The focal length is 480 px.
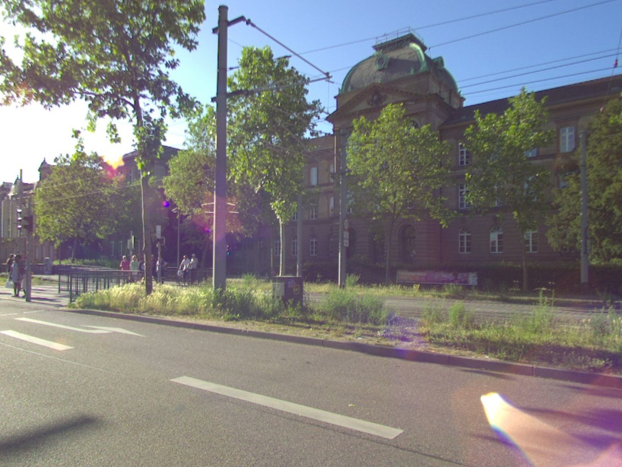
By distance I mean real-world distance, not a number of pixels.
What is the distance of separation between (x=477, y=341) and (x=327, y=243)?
5604 cm

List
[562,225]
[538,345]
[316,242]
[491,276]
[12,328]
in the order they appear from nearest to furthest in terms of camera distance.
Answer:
1. [538,345]
2. [12,328]
3. [491,276]
4. [562,225]
5. [316,242]

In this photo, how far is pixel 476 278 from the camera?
2953 centimetres

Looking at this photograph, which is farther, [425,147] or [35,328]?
[425,147]

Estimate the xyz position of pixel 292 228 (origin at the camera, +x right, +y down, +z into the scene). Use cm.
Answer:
(-274, -67, 6728)

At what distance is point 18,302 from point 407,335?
44.4 ft

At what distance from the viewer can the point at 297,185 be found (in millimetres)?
24863

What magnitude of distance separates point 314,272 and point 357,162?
857 cm

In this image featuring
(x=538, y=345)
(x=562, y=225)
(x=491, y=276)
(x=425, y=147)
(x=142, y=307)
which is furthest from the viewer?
(x=562, y=225)

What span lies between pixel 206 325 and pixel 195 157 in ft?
106

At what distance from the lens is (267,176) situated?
23.8 meters

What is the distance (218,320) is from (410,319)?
13.4 feet

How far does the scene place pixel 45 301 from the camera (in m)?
15.7

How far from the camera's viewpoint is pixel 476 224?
5356 cm

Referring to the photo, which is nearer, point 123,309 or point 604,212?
point 123,309

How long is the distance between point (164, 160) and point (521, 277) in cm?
5138

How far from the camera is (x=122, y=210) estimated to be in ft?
161

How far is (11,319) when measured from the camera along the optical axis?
36.4 ft

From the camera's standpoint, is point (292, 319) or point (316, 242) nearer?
point (292, 319)

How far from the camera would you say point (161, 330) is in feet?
31.5

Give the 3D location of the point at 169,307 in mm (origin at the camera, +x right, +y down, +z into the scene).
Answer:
(-3479, 1771, 11543)

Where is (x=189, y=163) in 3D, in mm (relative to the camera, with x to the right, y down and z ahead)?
(-10332, -5809, 40422)

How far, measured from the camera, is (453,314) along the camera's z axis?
10596 millimetres
